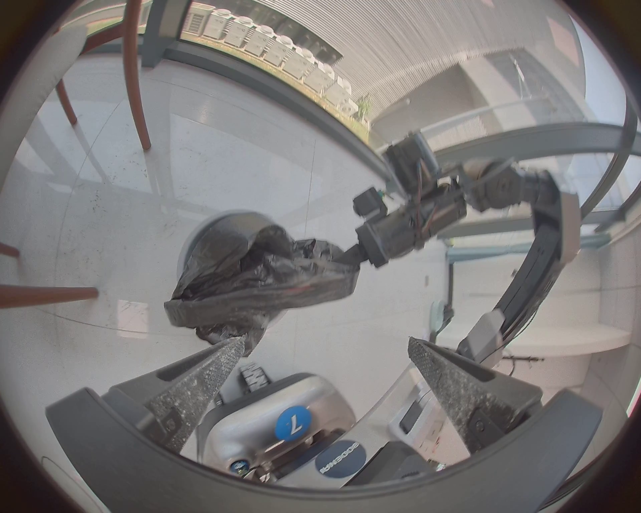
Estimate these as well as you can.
- Which is further off, the surface at (282, 196) or the surface at (343, 199)?
- the surface at (343, 199)
- Is the surface at (203, 344) more remote from the camera than the surface at (342, 319)?
- no
- In this picture, how far from the camera is the surface at (310, 326)? (Unit: centimeters) A rough figure will do.
- 67 cm
- Okay, the surface at (301, 348) versus the surface at (353, 217): which one's closer to the camera?
- the surface at (301, 348)
- How far does the surface at (203, 344) sit from the surface at (301, 348)? (Unit: centimeters) A rough figure will do.
- 36 cm
